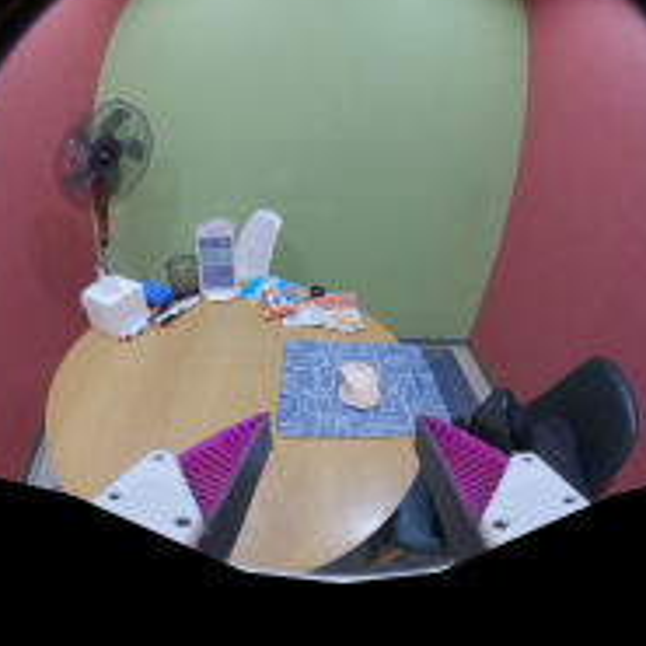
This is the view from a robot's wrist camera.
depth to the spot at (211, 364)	573 mm.
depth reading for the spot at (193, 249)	1508 mm.
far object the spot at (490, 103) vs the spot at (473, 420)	The spot at (490, 103).
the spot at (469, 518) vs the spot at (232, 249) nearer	The spot at (469, 518).
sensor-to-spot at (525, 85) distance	993 mm.
